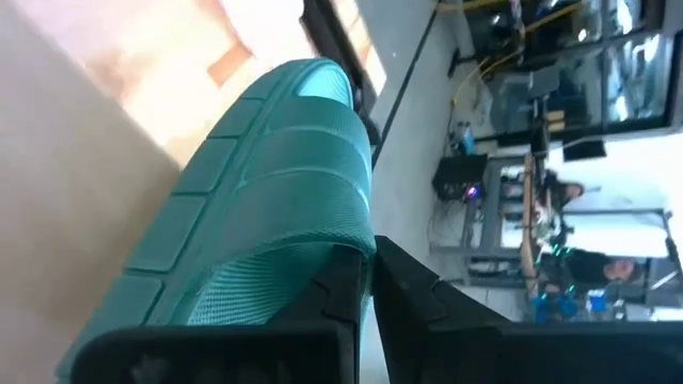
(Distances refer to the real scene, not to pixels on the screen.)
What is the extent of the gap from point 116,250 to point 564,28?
5097mm

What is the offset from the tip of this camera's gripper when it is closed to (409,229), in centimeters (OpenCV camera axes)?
(57.2, 32.0, 281.1)

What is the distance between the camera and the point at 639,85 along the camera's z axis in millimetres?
4094

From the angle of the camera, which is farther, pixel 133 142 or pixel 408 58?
pixel 408 58

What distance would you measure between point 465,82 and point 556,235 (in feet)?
7.78

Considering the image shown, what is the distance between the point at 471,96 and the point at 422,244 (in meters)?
2.71

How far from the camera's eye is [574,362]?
36 millimetres

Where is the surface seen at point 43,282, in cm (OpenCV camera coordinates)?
(-10.9, 3.4, 12.6)

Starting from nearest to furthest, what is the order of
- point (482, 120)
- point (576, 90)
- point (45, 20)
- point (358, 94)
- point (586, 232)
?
point (45, 20) < point (358, 94) < point (586, 232) < point (576, 90) < point (482, 120)

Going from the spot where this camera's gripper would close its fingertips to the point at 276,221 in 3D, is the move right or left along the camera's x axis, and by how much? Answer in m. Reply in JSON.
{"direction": "left", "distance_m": 0.028}

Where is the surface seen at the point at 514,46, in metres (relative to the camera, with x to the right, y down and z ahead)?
(2.127, -1.737, 4.191)

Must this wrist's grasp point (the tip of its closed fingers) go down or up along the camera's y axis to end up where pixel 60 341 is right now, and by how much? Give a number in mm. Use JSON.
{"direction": "down", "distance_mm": 39}

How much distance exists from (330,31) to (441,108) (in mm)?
3616

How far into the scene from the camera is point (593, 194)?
148.47 inches

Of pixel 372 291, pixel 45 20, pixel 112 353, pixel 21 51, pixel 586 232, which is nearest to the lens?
pixel 112 353

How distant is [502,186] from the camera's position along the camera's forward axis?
3.44m

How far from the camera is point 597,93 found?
165.33 inches

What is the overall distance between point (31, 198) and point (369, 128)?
1.688ft

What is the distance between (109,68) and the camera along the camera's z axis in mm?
284

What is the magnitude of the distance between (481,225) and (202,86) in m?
3.26

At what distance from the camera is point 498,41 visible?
4.35 metres

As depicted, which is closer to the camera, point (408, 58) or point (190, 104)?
point (190, 104)

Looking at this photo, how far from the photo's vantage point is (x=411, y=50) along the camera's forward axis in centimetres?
330.1

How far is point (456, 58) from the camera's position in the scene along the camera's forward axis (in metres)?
4.54

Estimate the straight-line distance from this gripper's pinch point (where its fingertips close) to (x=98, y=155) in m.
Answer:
0.12

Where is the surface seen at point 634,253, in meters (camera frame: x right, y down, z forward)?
(3.002, 0.652, 3.505)

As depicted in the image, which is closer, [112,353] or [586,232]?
[112,353]
